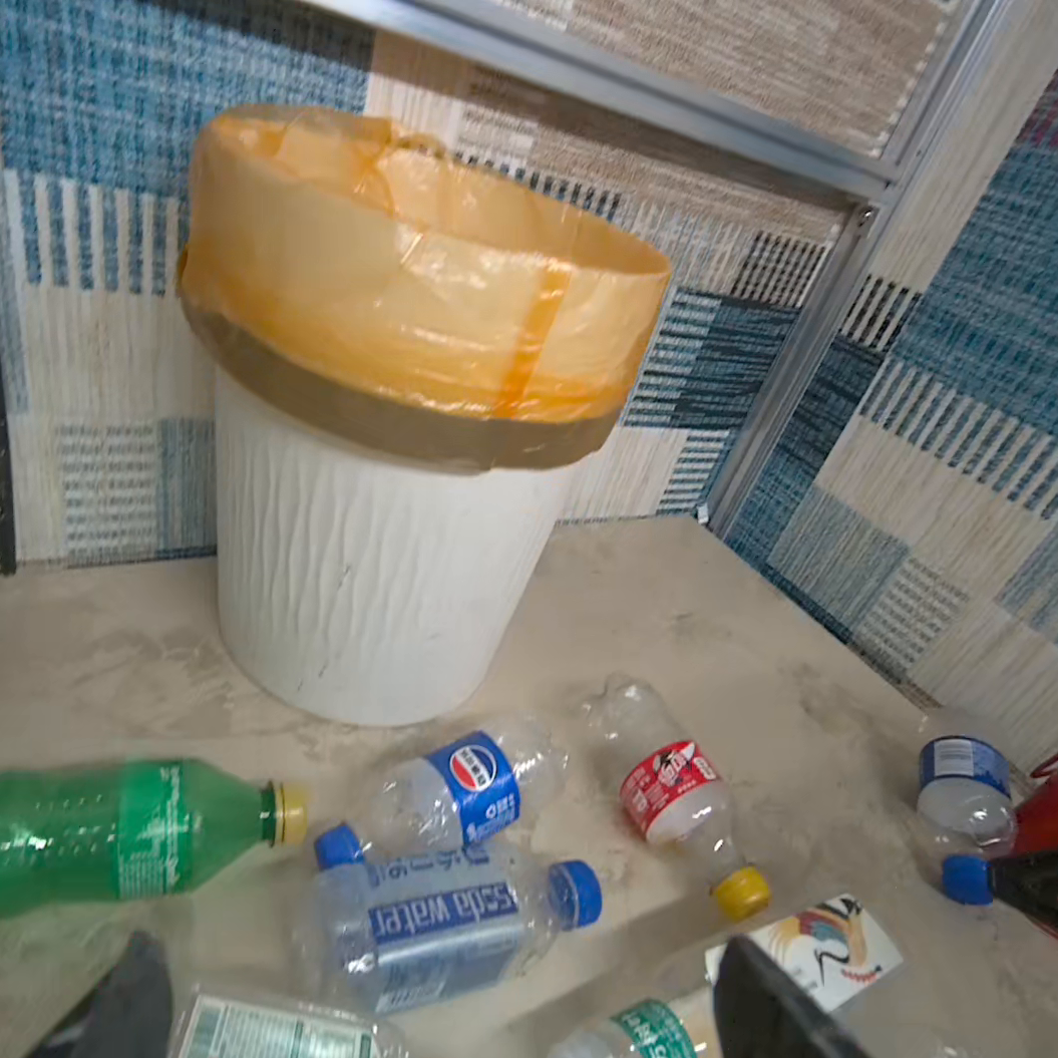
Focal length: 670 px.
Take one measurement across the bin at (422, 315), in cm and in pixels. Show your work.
True size ≈ 36.5 cm
Edge pixels: (233, 656), (461, 165)
Size in the image = √((461 − 233)² + (656 − 165)²) = 541 px
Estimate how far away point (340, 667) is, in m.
0.427
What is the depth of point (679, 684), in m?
0.594
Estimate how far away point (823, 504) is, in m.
0.790
